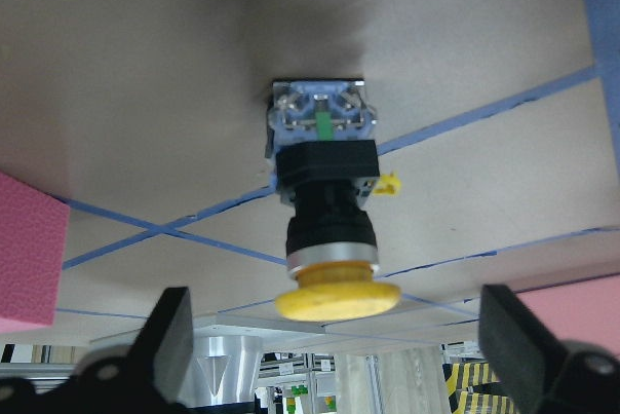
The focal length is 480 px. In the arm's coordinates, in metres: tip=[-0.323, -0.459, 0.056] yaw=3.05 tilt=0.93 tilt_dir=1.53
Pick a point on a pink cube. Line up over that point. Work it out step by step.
Pink cube: pixel (14, 225)
Going straight down, the gripper lands at: (316, 116)
Gap right in the image ≈ -0.132 m
Gap up in the image ≈ -0.030 m
Image right, in the arm's axes = (cos(yaw), sin(yaw)) = (cos(3.05), sin(3.05)) = (-0.996, 0.091)
Image up, in the arm's axes = (-sin(yaw), cos(yaw)) = (-0.091, -0.996)
Move = gap right * image right + gap up * image up = -0.132 * (-0.996, 0.091) + (-0.030) * (-0.091, -0.996) = (0.134, 0.018) m
New position = tip + move = (-0.323, -0.459) + (0.134, 0.018) = (-0.189, -0.441) m
Length of the move = sqrt(0.134^2 + 0.018^2) = 0.135 m
Lined up before moving (within 0.02 m)? 0.135 >= 0.02, so no
